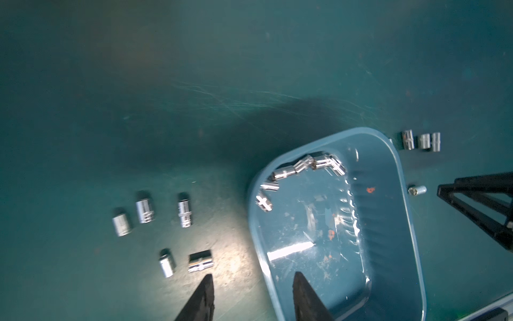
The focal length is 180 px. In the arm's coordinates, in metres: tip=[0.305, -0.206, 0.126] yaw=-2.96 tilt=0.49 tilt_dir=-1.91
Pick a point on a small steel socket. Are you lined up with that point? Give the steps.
Small steel socket: at (145, 212)
Going straight down, the gripper lands at: (228, 209)
Error right in the image ≈ -0.081 m
Error up in the image ≈ 0.006 m
Image right, in the arm's axes = (cos(yaw), sin(yaw)) = (cos(-2.96), sin(-2.96)) = (-0.984, -0.181)
Image up, in the arm's axes = (-sin(yaw), cos(yaw)) = (0.181, -0.984)
Move = error right * image right + error up * image up = -0.081 * (-0.984, -0.181) + 0.006 * (0.181, -0.984) = (0.081, 0.009) m
Target = tip + move = (0.305, -0.206) + (0.081, 0.009) = (0.386, -0.197) m
Distance to move = sqrt(0.081^2 + 0.009^2) = 0.081 m
Lined up (within 0.02 m)? 0.081 >= 0.02, so no
